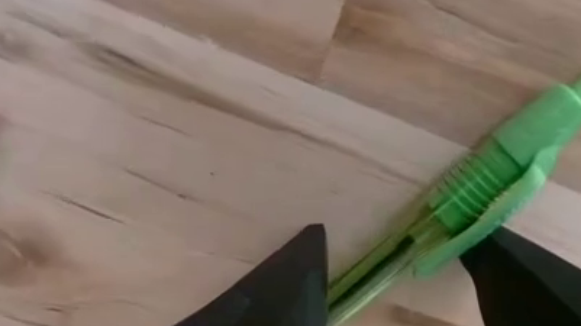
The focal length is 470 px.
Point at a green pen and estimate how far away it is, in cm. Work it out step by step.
Location: (486, 174)
Edges: (456, 163), (506, 221)
Span in pixels = sqrt((506 - 456)^2 + (221 - 163)^2) = 77 px
Physical span: about 1.3 cm
Distance from the camera = focal length * physical span / span in pixels = 470 * 1.3 / 77 = 7.9 cm
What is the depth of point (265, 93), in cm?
7.0
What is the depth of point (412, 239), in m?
0.081
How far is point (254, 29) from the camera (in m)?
0.067
